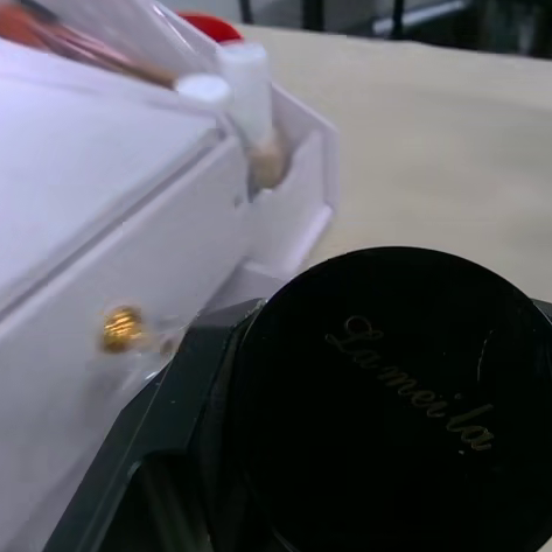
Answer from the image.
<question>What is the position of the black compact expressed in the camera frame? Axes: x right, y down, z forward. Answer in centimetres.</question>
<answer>(0.9, 2.0, 7.0)</answer>
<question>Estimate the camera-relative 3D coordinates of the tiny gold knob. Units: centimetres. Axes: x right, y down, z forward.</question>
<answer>(-6.2, 1.5, 12.6)</answer>
